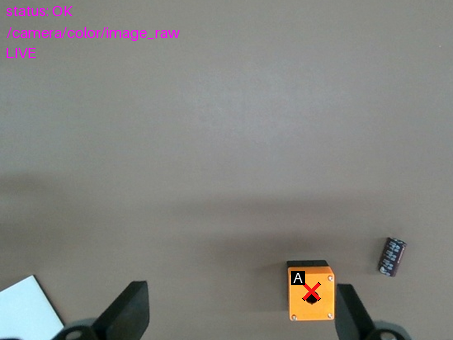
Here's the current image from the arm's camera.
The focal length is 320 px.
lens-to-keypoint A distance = 53 cm.
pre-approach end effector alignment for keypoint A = 9 cm right, 17 cm down.
